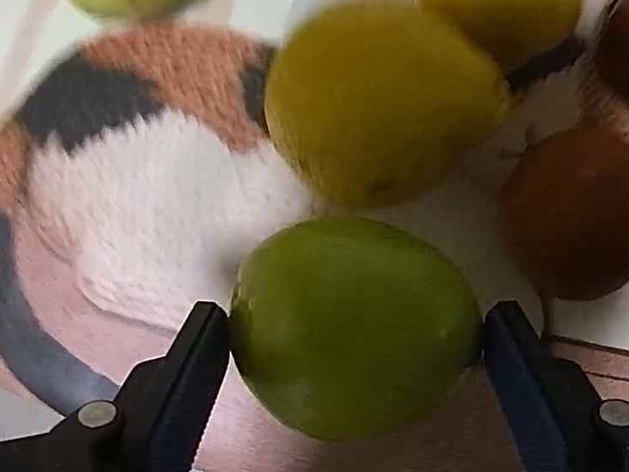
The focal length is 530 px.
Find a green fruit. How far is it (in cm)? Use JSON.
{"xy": [353, 324], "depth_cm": 9.9}
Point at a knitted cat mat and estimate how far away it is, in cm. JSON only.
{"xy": [143, 154], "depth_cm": 18.7}
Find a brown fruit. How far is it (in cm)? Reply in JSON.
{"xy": [581, 210], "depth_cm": 14.5}
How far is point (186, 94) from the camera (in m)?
0.191
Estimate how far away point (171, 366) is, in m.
0.085
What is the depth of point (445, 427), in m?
0.180
